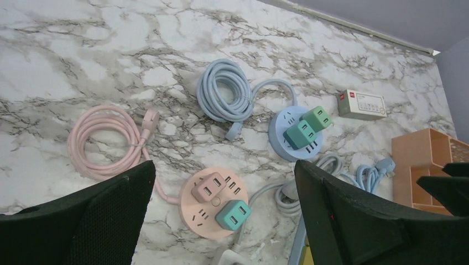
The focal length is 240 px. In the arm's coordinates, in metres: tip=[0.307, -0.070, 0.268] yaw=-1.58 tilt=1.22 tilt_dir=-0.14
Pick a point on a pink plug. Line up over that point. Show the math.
Pink plug: pixel (212, 184)
Spot straight below the gripper: (174, 195)
Offset right in the picture ≈ 0.042 m
Offset up in the picture ≈ 0.009 m
Picture right, in the arm's axes = (cos(yaw), sin(yaw)) = (cos(-1.58), sin(-1.58)) = (-0.009, -1.000)
Picture up, in the arm's axes = (-sin(yaw), cos(yaw)) = (1.000, -0.009)
Move = offset right × picture right + offset up × picture up = 0.042 × (-0.009, -1.000) + 0.009 × (1.000, -0.009) = (0.009, -0.042) m
Target = tip + move = (0.307, -0.070) + (0.009, -0.042) = (0.316, -0.112) m
Length of the move = √(0.009² + (-0.042)²) = 0.043 m
Lined up before the move (within 0.02 m)? 0.043 ≥ 0.02, so no
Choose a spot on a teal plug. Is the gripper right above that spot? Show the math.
Teal plug: pixel (233, 215)
Spot straight below the gripper: (174, 195)
Offset right in the picture ≈ 0.072 m
Offset up in the picture ≈ -0.030 m
Picture right, in the arm's axes = (cos(yaw), sin(yaw)) = (cos(-1.58), sin(-1.58)) = (-0.009, -1.000)
Picture up, in the arm's axes = (-sin(yaw), cos(yaw)) = (1.000, -0.009)
Move = offset right × picture right + offset up × picture up = 0.072 × (-0.009, -1.000) + (-0.030) × (1.000, -0.009) = (-0.031, -0.072) m
Target = tip + move = (0.307, -0.070) + (-0.031, -0.072) = (0.276, -0.142) m
Length of the move = √((-0.031)² + (-0.072)²) = 0.078 m
Lined up (within 0.02 m)? 0.078 ≥ 0.02, so no
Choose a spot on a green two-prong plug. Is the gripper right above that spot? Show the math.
Green two-prong plug: pixel (316, 117)
Spot straight below the gripper: (174, 195)
Offset right in the picture ≈ 0.232 m
Offset up in the picture ≈ 0.137 m
Picture right, in the arm's axes = (cos(yaw), sin(yaw)) = (cos(-1.58), sin(-1.58)) = (-0.009, -1.000)
Picture up, in the arm's axes = (-sin(yaw), cos(yaw)) = (1.000, -0.009)
Move = offset right × picture right + offset up × picture up = 0.232 × (-0.009, -1.000) + 0.137 × (1.000, -0.009) = (0.135, -0.233) m
Target = tip + move = (0.307, -0.070) + (0.135, -0.233) = (0.442, -0.303) m
Length of the move = √(0.135² + (-0.233)²) = 0.269 m
Lined up (within 0.02 m)? 0.269 ≥ 0.02, so no
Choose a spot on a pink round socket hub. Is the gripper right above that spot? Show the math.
Pink round socket hub: pixel (199, 212)
Spot straight below the gripper: (174, 195)
Offset right in the picture ≈ 0.035 m
Offset up in the picture ≈ -0.027 m
Picture right, in the arm's axes = (cos(yaw), sin(yaw)) = (cos(-1.58), sin(-1.58)) = (-0.009, -1.000)
Picture up, in the arm's axes = (-sin(yaw), cos(yaw)) = (1.000, -0.009)
Move = offset right × picture right + offset up × picture up = 0.035 × (-0.009, -1.000) + (-0.027) × (1.000, -0.009) = (-0.027, -0.035) m
Target = tip + move = (0.307, -0.070) + (-0.027, -0.035) = (0.280, -0.105) m
Length of the move = √((-0.027)² + (-0.035)²) = 0.044 m
Lined up (within 0.02 m)? 0.044 ≥ 0.02, so no
